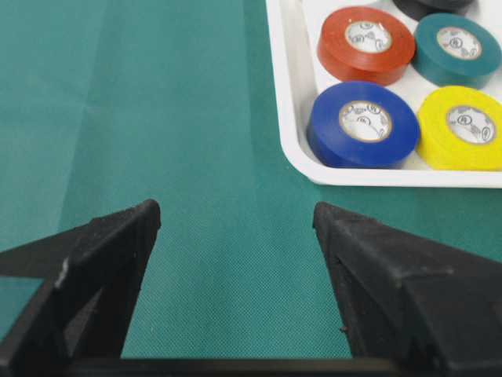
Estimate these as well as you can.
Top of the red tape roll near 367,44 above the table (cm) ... 2.2
